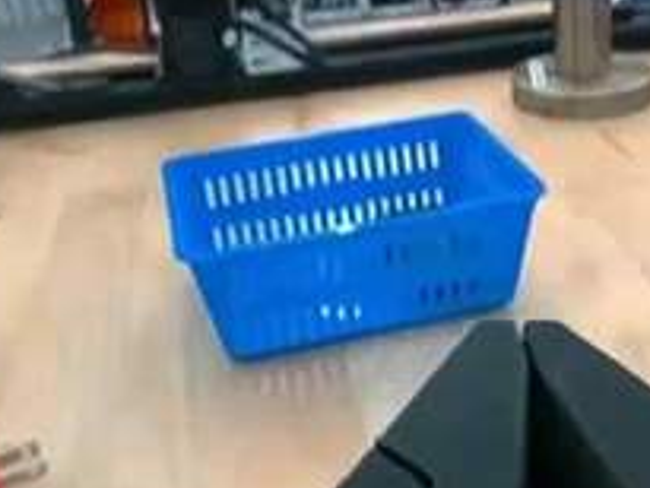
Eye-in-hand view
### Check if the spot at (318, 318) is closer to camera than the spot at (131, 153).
yes

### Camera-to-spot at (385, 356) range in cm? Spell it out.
forty-three centimetres

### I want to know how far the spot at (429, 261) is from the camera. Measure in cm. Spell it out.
forty-four centimetres

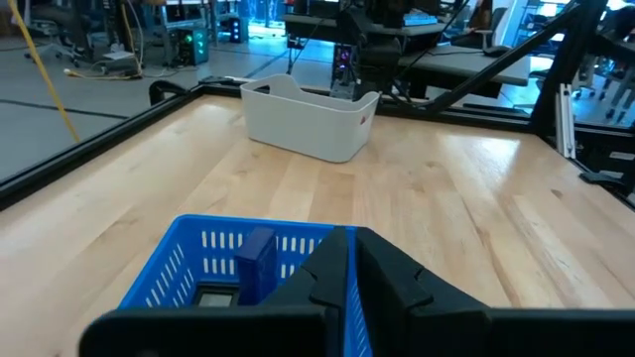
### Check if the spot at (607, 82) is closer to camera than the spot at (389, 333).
no

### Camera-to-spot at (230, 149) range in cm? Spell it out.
forty-nine centimetres

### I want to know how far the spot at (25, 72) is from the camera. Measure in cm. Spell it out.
three hundred thirty-three centimetres

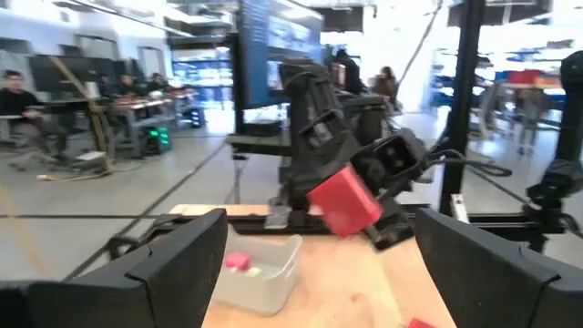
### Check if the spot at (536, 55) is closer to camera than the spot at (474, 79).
no

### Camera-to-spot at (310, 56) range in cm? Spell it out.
one hundred forty-one centimetres

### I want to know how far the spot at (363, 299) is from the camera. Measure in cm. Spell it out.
fifty-two centimetres

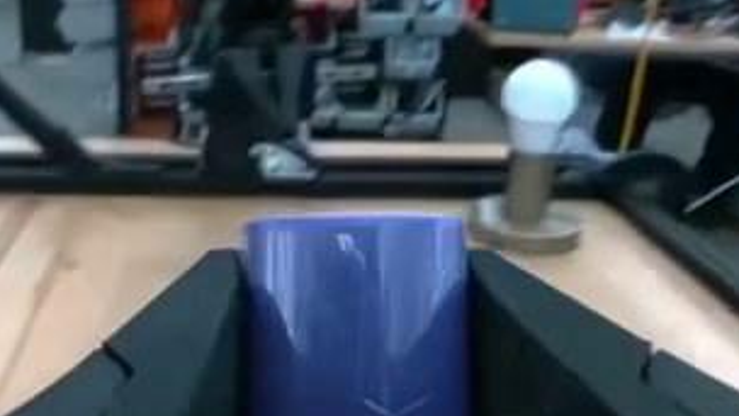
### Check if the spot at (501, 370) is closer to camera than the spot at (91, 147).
yes

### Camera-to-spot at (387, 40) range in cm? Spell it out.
two hundred forty centimetres

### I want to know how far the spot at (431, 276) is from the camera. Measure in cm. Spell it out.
nine centimetres

